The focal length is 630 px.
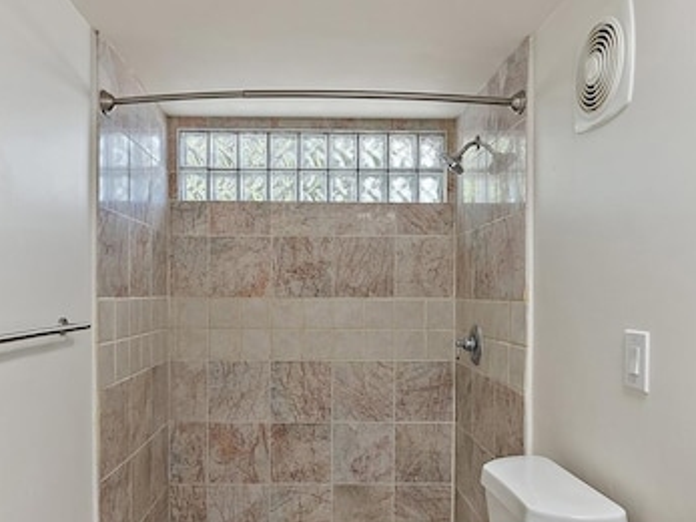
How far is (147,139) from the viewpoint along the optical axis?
269cm

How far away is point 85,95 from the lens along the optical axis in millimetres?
1983

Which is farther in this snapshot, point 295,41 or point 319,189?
point 319,189

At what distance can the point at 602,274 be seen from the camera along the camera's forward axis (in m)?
1.61

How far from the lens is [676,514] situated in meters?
1.25

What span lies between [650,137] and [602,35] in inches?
13.6

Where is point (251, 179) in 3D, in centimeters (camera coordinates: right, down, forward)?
(-48, -40, 315)

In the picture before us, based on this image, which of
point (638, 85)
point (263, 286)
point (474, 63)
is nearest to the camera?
point (638, 85)

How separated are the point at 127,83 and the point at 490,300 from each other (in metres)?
1.62

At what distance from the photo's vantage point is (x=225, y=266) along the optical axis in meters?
3.06

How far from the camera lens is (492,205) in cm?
248

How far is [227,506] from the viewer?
2.99 metres

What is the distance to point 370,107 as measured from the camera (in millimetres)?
2955

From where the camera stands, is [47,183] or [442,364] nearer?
[47,183]

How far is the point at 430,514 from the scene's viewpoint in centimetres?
307

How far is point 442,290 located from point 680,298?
1.88 metres

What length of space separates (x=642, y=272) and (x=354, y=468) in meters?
2.03

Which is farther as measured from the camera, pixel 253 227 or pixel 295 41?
pixel 253 227

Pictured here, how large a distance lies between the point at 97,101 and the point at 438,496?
2.34 m

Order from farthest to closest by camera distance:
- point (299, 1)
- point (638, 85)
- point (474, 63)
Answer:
point (474, 63) → point (299, 1) → point (638, 85)

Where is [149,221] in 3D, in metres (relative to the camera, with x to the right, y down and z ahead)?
(-0.86, -0.16, 2.69)

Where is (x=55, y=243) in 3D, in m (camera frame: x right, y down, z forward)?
(-0.80, -0.04, 1.69)

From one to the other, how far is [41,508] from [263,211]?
70.9 inches
